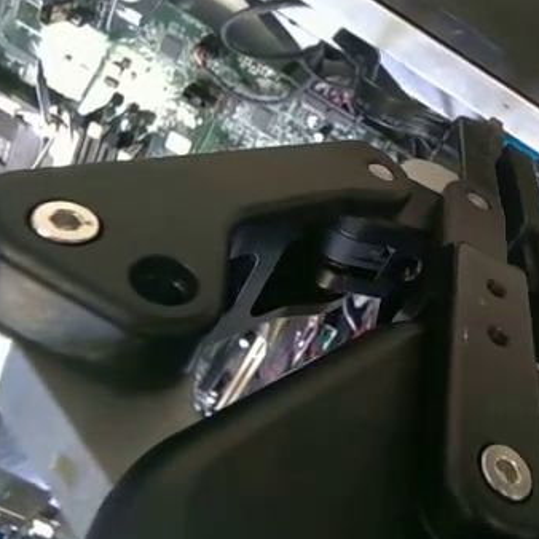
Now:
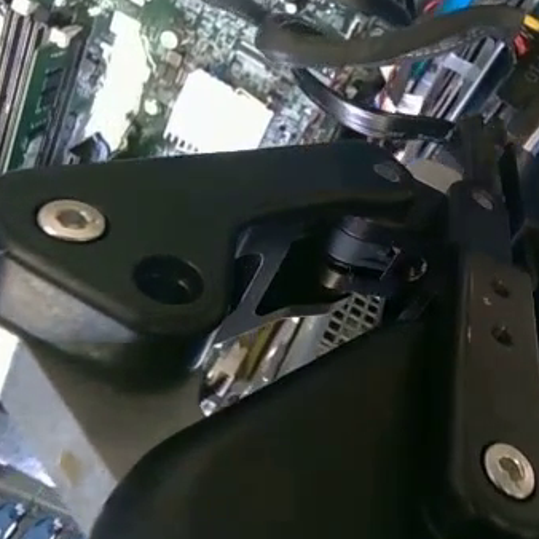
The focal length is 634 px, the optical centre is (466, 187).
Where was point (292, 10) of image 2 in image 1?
[320, 138]
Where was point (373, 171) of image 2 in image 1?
on the gripper
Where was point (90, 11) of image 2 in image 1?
[148, 129]
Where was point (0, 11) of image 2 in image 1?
[76, 132]
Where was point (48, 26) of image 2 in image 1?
[116, 148]
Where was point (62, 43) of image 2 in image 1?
[126, 159]
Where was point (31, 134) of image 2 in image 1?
hidden
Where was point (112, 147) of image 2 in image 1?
hidden
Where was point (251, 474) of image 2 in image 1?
on the gripper
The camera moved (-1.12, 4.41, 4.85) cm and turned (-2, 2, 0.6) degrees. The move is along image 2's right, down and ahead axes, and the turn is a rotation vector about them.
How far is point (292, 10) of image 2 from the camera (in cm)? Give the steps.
Match in image 1: (320, 138)
Lens distortion: small
Without the rotation = (320, 138) rotated by (2, -2, -0.6) degrees = (295, 117)
Shift in y = 117 - 10 = 107 px
Pixels from centre = 117 - 187 = -70 px
Depth = (focal length * move down - pixels from centre * move ahead) / shift = (634 * 4.41 - (-70) * 4.85) / 107 = (2795.94 - (-339.5)) / 107 = 3135.44 / 107 = 29.3 cm
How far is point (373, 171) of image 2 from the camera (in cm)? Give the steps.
Match in image 1: it moves with the camera, so can't triangulate
Estimated depth: about 11.5 cm
